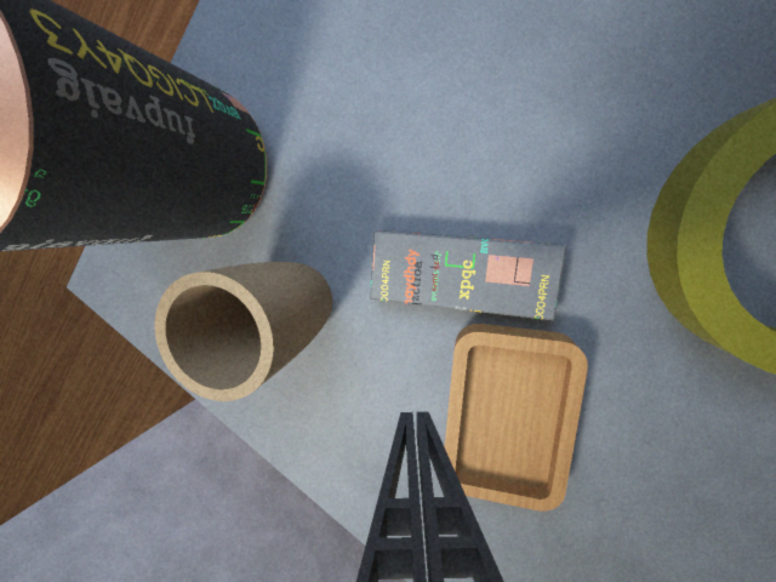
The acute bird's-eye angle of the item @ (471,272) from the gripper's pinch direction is 6°.
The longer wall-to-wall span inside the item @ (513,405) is 7.1 centimeters.
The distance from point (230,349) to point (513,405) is 13.1 centimeters.
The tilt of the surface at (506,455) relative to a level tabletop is 0°.
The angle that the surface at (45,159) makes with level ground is 90°.
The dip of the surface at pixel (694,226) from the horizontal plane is 0°.
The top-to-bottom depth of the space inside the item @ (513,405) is 0.8 centimeters.
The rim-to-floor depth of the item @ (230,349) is 6.5 centimeters.
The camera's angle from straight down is 16°.
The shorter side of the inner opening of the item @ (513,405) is 4.4 centimeters.
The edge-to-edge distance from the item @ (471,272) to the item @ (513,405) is 0.8 centimeters.
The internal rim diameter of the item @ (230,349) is 3.8 centimeters.
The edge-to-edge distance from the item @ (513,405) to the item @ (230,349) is 6.2 centimeters.
